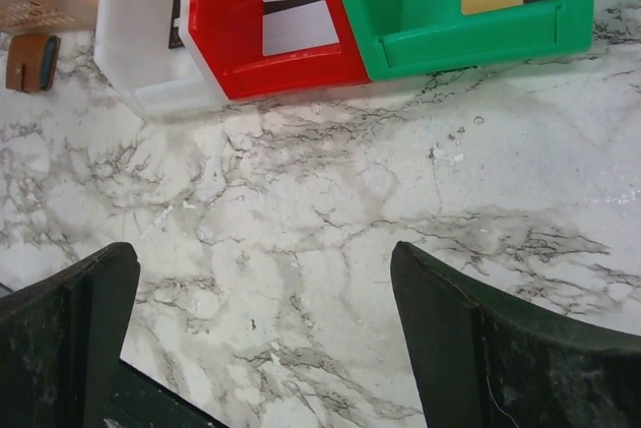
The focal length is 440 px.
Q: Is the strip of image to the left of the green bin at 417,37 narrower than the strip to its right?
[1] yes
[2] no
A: 2
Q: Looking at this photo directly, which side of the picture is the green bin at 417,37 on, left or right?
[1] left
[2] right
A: 2
